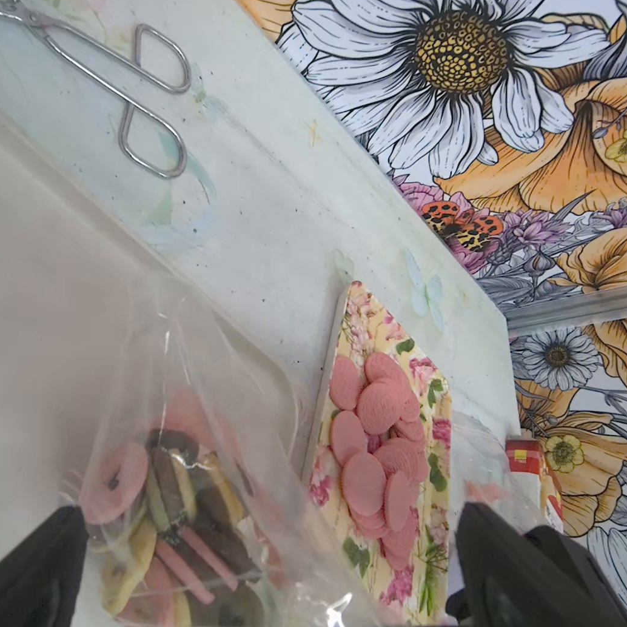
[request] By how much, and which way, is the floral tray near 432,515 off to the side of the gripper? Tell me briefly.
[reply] For the floral tray near 432,515: 6 inches to the right.
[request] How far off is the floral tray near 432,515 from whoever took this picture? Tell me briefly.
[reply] 16 inches, roughly.
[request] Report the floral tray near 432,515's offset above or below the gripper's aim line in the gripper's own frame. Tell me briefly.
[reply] Move the gripper 11 inches down.
